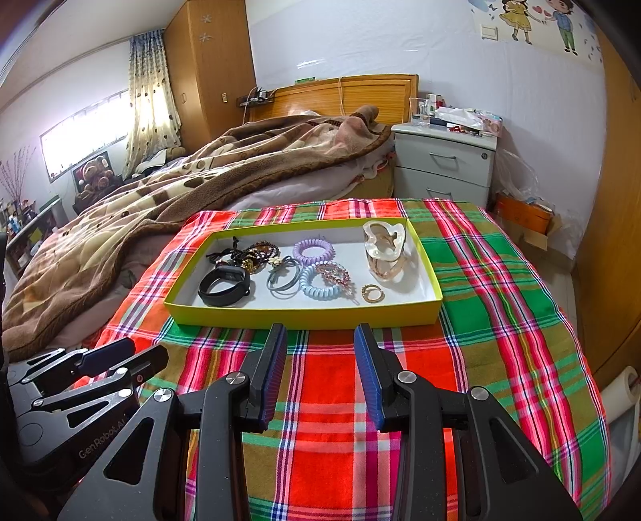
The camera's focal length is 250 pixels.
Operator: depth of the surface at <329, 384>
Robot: 18.0cm
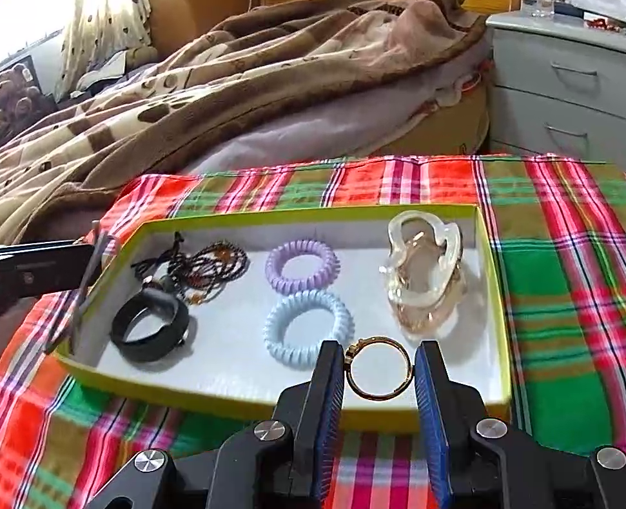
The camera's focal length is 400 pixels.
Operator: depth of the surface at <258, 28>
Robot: 127.6cm
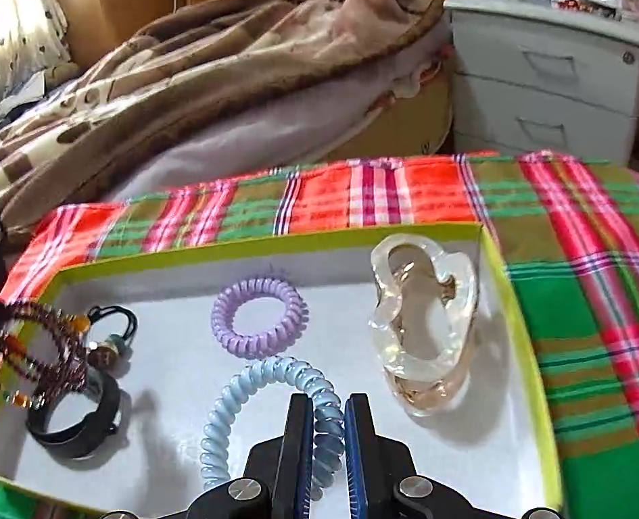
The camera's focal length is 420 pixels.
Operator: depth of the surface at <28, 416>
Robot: 18.0cm
